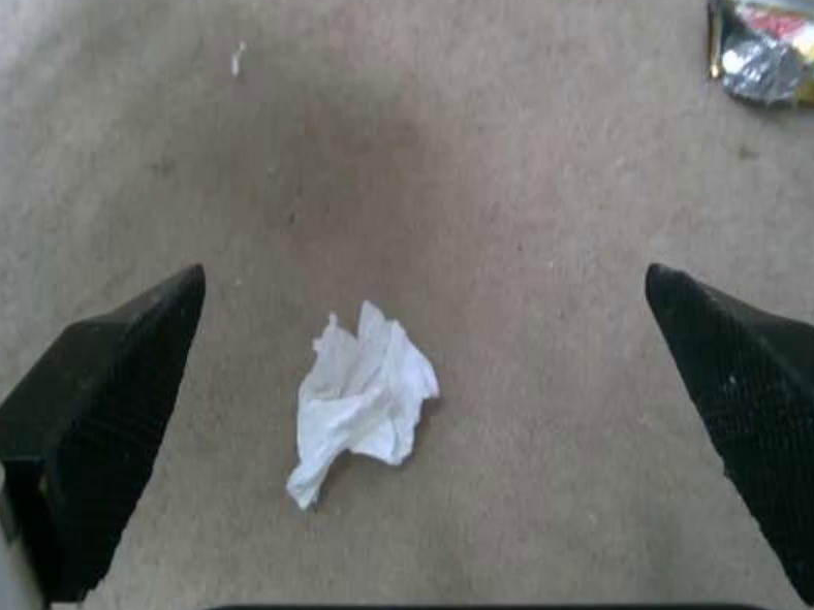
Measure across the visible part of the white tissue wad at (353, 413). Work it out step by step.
Real span ≈ 5.9 cm
Edges: (299, 387), (412, 443)
Apparent span = √((412 - 299)² + (443 - 387)²) = 126 px
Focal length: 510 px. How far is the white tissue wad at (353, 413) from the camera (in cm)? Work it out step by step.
Distance = focal length × real span / apparent span = 510 × 5.9 / 126 = 23.9 cm
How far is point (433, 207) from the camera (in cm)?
28.7
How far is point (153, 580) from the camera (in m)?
0.228
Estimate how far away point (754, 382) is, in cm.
8.6
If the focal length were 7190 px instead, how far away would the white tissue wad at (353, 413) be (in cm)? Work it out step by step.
Distance = focal length × real span / apparent span = 7190 × 5.9 / 126 = 336.7 cm
